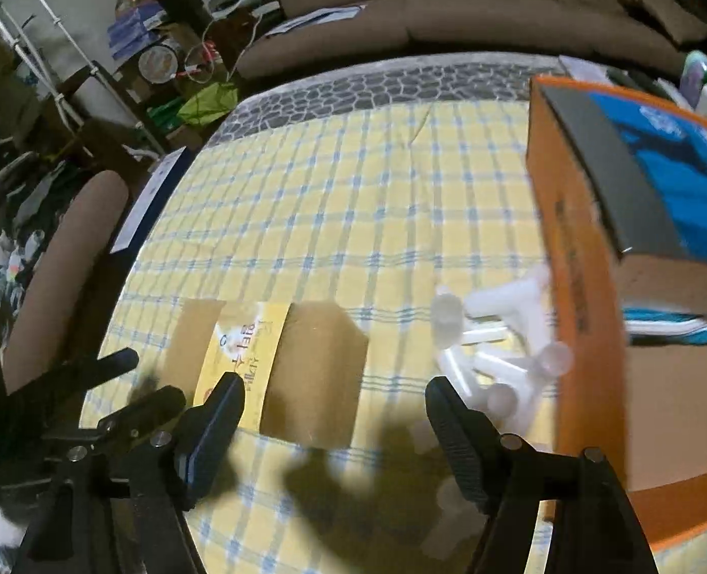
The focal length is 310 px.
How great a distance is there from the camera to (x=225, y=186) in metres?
0.361

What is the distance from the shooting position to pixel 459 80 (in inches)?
13.92

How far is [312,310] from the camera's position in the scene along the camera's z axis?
0.535ft

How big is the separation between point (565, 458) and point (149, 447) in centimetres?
11.8

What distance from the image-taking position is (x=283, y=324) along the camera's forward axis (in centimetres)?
16.2

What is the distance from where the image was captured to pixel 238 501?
170mm

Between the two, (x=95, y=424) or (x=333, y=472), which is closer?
(x=333, y=472)

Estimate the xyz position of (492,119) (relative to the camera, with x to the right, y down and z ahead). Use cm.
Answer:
(15.9, -18.9, 29.1)

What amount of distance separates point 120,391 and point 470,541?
0.342 meters

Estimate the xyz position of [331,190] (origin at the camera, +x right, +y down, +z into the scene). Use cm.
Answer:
(-2.0, -9.3, 29.3)

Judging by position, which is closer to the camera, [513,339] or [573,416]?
[573,416]

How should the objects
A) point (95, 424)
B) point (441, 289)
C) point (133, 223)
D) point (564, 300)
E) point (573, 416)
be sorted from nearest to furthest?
point (573, 416)
point (564, 300)
point (441, 289)
point (95, 424)
point (133, 223)

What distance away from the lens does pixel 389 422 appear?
17.5 cm

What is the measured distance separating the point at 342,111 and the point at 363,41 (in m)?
0.613

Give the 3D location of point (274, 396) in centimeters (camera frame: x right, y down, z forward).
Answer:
(-3.9, 5.4, 14.3)

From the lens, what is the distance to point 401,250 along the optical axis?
235 millimetres

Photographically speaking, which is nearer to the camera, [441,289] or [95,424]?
[441,289]

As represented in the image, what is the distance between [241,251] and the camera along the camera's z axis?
0.287m

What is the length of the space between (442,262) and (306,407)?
0.464 feet

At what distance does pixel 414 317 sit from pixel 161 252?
0.317 metres

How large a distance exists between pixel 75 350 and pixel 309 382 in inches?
30.30

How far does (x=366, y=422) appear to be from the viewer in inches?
7.06

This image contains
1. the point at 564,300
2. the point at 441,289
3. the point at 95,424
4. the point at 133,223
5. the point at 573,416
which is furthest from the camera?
the point at 133,223
